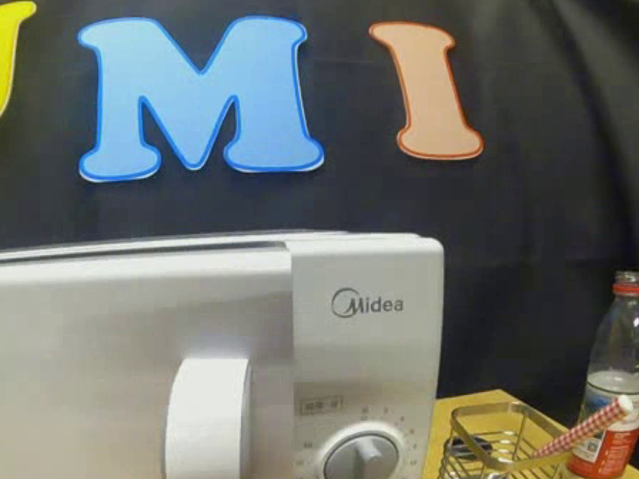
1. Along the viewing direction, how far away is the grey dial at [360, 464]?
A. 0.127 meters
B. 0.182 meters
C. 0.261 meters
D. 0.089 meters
B. 0.182 meters
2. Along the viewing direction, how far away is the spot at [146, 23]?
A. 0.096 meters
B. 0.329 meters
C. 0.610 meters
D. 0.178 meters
C. 0.610 meters
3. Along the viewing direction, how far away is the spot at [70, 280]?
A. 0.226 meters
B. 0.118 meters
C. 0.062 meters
B. 0.118 meters
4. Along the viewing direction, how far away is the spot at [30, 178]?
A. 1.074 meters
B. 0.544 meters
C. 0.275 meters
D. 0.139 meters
B. 0.544 meters
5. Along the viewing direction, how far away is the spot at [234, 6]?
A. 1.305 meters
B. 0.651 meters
B. 0.651 meters
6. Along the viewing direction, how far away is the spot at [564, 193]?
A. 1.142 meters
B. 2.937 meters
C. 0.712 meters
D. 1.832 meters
C. 0.712 meters
